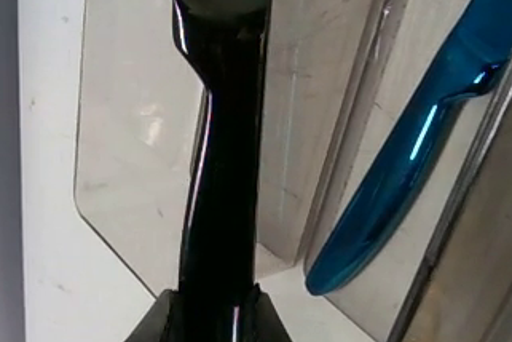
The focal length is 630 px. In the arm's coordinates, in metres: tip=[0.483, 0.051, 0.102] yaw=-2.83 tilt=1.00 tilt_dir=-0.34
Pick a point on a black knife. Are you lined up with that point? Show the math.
Black knife: pixel (224, 151)
Where the gripper would land if lowered straight down: (440, 233)
Gap right in the picture ≈ 0.010 m (measured parallel to the ground, though from here the point appears left of the landing spot)
Gap up in the picture ≈ 0.041 m
Picture right, in the arm's axes = (cos(yaw), sin(yaw)) = (cos(-2.83), sin(-2.83)) = (-0.952, -0.307)
Picture up, in the arm's axes = (-sin(yaw), cos(yaw)) = (0.307, -0.952)
Move = gap right · picture right + gap up · picture up = 0.010 · (-0.952, -0.307) + 0.041 · (0.307, -0.952) = (0.003, -0.042) m
Target = tip + move = (0.483, 0.051) + (0.003, -0.042) = (0.486, 0.009) m
Length of the move = √(0.003² + (-0.042)²) = 0.042 m
Lined up (within 0.02 m)? 0.042 ≥ 0.02, so no
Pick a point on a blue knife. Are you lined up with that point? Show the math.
Blue knife: pixel (452, 87)
Where the gripper would land if lowered straight down: (440, 233)
Gap right in the picture ≈ 0.001 m
Gap up in the picture ≈ 0.047 m
Picture right, in the arm's axes = (cos(yaw), sin(yaw)) = (cos(-2.83), sin(-2.83)) = (-0.952, -0.307)
Picture up, in the arm's axes = (-sin(yaw), cos(yaw)) = (0.307, -0.952)
Move = gap right · picture right + gap up · picture up = 0.001 · (-0.952, -0.307) + 0.047 · (0.307, -0.952) = (0.013, -0.045) m
Target = tip + move = (0.483, 0.051) + (0.013, -0.045) = (0.496, 0.006) m
Length of the move = √(0.013² + (-0.045)²) = 0.047 m
Lined up (within 0.02 m)? 0.047 ≥ 0.02, so no
